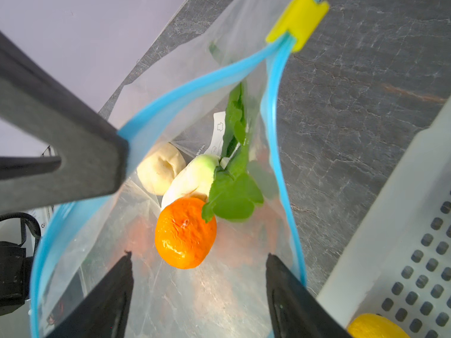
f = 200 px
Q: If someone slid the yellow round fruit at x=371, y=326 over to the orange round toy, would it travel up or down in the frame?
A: Up
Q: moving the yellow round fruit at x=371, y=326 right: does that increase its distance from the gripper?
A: Yep
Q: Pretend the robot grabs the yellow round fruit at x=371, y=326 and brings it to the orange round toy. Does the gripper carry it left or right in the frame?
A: Left
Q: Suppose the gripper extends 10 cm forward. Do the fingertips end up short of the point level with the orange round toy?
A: Nope
